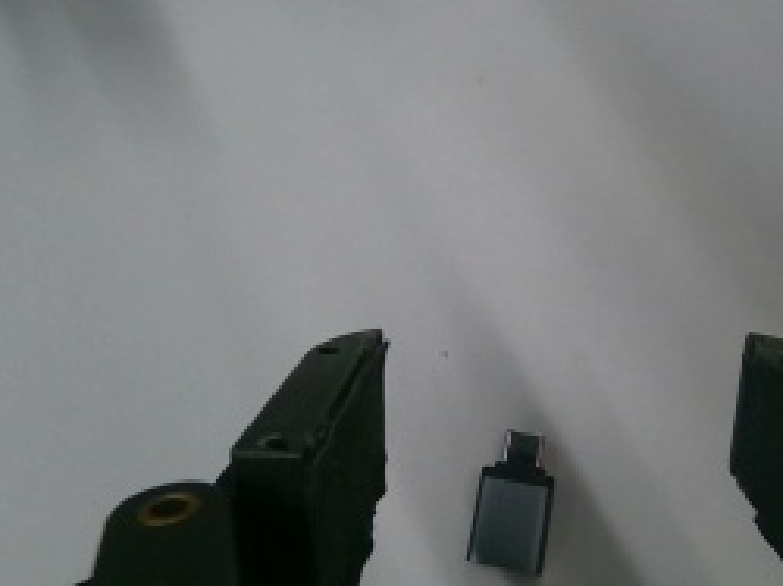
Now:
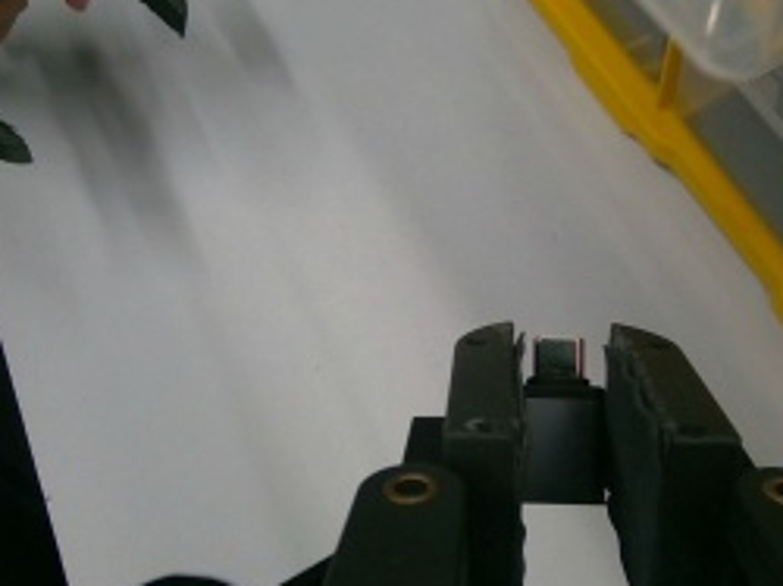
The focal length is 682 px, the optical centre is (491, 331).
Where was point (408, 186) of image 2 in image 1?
[608, 8]
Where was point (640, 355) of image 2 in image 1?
on the gripper
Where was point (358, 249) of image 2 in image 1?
[518, 122]
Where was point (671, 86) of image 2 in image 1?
out of view
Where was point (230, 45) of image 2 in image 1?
out of view
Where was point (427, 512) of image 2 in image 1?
on the gripper
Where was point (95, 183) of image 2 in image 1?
[12, 10]
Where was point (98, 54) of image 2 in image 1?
out of view
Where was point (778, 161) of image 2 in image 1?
out of view
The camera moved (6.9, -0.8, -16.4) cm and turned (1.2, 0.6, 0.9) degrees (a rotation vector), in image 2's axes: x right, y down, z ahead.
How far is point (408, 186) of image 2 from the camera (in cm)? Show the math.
Match in image 1: (608, 8)
Lens distortion: small
Without the rotation = (608, 8) rotated by (-1.2, -0.6, -0.9) degrees = (595, 24)
Parallax in x = 595 − 408 = 187 px
Pixels from centre = 595 − 491 = 104 px
Depth = (focal length × move right − pixels from centre × move ahead) / parallax = (682 × 6.9 − 104 × (-16.4)) / 187 = (4705.8 − (-1705.6)) / 187 = 6411.4 / 187 = 34.3 cm
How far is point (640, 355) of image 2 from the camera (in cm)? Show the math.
Match in image 1: it moves with the camera, so can't triangulate
Estimated depth ≈ 9.4 cm
